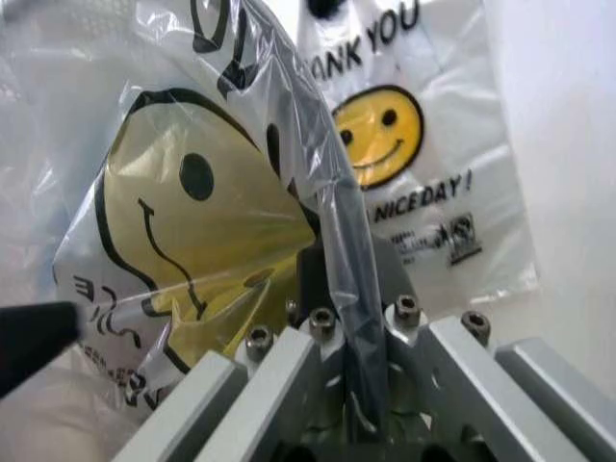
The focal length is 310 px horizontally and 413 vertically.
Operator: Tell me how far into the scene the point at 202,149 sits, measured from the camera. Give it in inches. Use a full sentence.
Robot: The camera is separated from the point at 202,149 by 5.0 inches.
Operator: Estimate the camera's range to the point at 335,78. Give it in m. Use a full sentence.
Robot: The distance between the lens and the point at 335,78 is 0.371 metres.
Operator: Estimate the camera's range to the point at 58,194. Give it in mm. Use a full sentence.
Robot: In this image, the depth of the point at 58,194 is roughly 142 millimetres.
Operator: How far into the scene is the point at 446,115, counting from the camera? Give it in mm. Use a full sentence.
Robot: In this image, the depth of the point at 446,115 is roughly 344 millimetres.
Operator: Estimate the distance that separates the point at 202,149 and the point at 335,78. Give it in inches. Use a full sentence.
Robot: The direct distance between the point at 202,149 and the point at 335,78 works out to 11.0 inches.
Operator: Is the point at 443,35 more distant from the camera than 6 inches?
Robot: Yep
